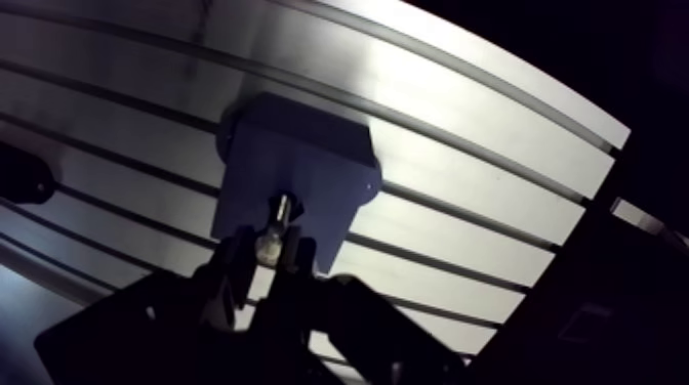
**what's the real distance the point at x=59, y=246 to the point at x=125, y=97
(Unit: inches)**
7.2

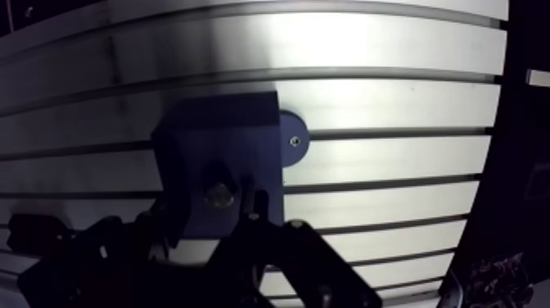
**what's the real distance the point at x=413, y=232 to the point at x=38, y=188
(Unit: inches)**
15.9

